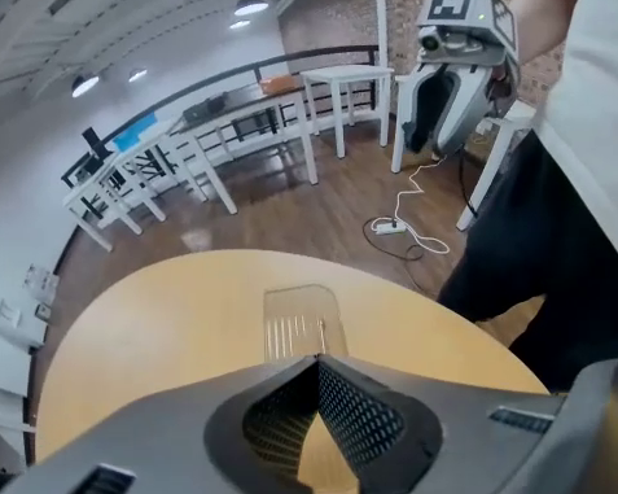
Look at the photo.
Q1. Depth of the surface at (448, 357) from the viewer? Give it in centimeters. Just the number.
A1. 15

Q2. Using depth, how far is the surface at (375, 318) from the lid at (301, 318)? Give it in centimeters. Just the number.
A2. 8

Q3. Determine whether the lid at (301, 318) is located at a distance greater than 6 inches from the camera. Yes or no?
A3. Yes.

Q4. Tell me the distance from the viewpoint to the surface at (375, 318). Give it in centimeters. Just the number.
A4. 20

